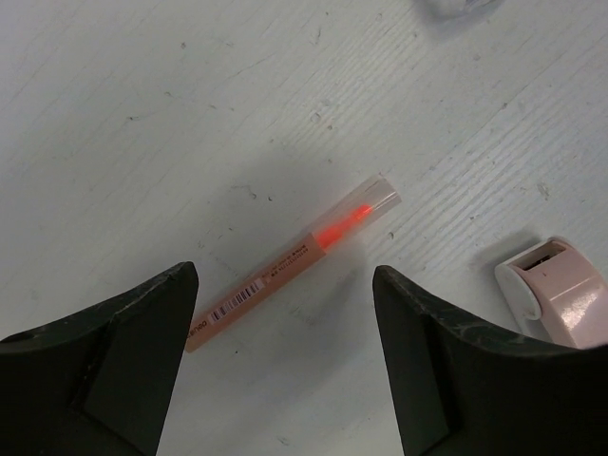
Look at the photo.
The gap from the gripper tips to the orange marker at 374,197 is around 0.052 metres.
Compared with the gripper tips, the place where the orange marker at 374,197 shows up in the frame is higher.
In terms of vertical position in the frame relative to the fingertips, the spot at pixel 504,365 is further down.
